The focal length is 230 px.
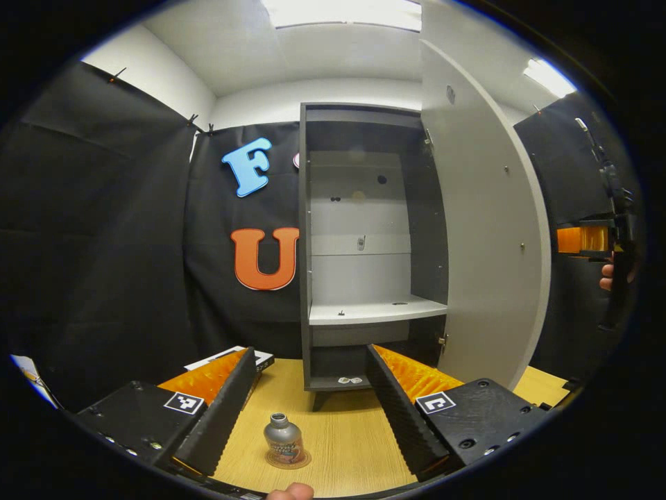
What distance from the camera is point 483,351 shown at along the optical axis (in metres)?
0.305

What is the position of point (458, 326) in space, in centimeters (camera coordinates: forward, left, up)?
(40.9, -28.0, -19.0)

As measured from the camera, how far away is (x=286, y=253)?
33.73 inches

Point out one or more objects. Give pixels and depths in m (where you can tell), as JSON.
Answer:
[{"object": "coaster", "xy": [300, 459]}, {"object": "bench", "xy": [345, 430]}, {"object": "silver bottle", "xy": [282, 435]}, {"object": "cabinet", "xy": [373, 244], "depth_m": 0.711}]

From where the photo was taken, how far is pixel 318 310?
52.7 centimetres

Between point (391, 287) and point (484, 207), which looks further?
point (391, 287)

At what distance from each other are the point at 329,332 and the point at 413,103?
84.12 inches

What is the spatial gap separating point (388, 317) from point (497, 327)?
0.750 ft

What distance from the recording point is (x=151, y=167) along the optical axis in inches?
25.41

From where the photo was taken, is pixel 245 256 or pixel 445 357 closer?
pixel 445 357

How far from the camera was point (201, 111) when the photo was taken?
1364 millimetres

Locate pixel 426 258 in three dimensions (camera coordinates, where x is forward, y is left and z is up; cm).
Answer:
(60.6, -27.2, -2.8)

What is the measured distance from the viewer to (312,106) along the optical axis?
1.598 ft

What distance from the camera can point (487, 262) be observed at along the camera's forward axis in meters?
0.338

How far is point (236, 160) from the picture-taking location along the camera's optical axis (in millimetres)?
941

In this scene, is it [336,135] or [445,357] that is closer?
[445,357]

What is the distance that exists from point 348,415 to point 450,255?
0.534m

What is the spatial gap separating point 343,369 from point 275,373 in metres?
0.331
